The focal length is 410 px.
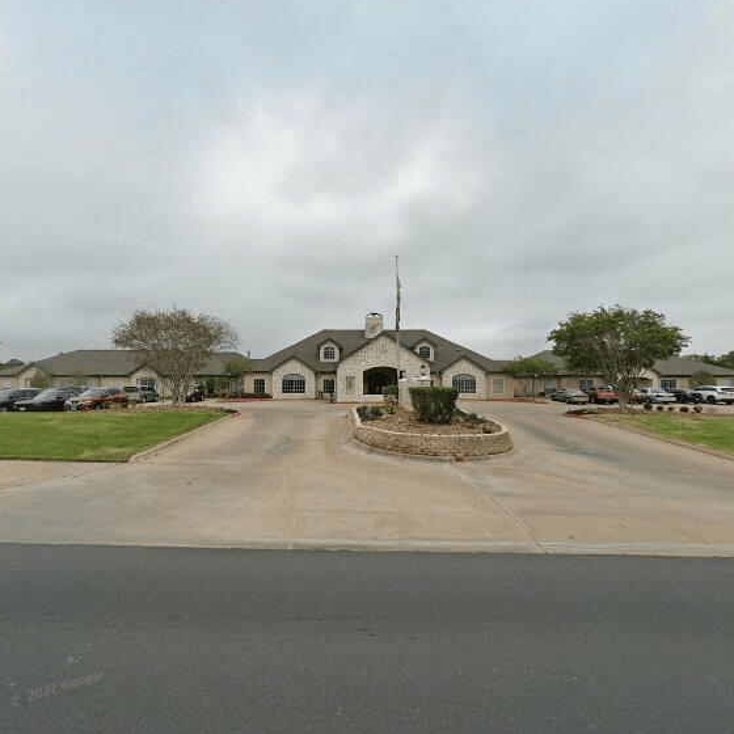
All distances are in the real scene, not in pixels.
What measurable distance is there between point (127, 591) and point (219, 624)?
1337 mm

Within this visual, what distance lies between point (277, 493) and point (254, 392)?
123 feet

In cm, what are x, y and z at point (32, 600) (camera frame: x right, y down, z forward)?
(-355, 249, 411)

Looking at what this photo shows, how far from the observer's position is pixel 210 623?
12.7 feet

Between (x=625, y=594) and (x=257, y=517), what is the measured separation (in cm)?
534

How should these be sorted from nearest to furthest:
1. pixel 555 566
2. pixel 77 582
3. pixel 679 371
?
pixel 77 582 < pixel 555 566 < pixel 679 371

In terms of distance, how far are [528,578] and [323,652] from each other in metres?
2.81

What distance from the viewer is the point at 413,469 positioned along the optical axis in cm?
1135

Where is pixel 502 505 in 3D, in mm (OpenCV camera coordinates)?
(2631, 2741, 8163)

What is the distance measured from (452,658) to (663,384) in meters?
59.7

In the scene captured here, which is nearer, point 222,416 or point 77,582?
point 77,582

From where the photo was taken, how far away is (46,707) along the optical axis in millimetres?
2724

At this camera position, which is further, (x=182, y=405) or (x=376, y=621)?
(x=182, y=405)

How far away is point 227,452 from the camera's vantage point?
44.5 feet

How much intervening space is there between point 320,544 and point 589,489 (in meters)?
6.91

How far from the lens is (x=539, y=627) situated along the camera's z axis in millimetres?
4000

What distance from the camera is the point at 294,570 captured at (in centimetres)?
505

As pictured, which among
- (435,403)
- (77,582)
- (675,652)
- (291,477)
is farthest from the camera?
(435,403)

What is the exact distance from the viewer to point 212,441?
52.4 feet

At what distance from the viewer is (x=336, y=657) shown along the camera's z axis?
3432 millimetres

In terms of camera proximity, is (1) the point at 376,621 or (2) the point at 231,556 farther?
(2) the point at 231,556

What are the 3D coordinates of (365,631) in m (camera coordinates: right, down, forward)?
(-0.03, 2.51, 3.83)

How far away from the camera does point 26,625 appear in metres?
3.69
